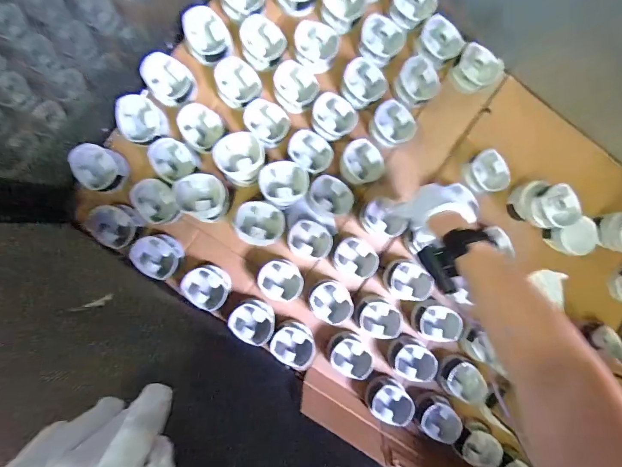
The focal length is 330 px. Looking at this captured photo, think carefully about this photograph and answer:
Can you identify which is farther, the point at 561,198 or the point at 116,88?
the point at 116,88

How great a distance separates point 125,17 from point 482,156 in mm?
816

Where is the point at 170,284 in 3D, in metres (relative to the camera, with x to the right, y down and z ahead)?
(-0.258, 0.093, 0.610)

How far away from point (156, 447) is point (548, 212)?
65.4 cm

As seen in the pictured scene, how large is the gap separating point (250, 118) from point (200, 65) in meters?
0.135

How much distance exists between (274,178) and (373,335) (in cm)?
33.5

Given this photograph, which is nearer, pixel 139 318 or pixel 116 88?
pixel 139 318

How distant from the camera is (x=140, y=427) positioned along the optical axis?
18.9cm

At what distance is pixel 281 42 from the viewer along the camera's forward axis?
585 millimetres

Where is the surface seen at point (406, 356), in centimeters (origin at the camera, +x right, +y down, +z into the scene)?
(18.3, 23.7, 64.3)

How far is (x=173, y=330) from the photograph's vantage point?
24.38 inches

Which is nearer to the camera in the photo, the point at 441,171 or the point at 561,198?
the point at 561,198

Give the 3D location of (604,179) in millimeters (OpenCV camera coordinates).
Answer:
(597, -109, 678)

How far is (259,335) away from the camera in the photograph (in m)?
0.603

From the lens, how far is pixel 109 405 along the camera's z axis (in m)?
0.216

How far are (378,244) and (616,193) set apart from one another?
0.504 m

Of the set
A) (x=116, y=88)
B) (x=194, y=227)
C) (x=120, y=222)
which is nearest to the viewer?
(x=120, y=222)

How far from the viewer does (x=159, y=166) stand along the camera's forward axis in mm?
561

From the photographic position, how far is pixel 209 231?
2.053ft

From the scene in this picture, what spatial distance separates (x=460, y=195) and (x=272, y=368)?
485mm

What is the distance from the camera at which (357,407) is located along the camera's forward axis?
627 mm

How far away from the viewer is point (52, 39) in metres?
0.714

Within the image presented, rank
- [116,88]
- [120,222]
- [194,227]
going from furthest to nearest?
[116,88] > [194,227] > [120,222]
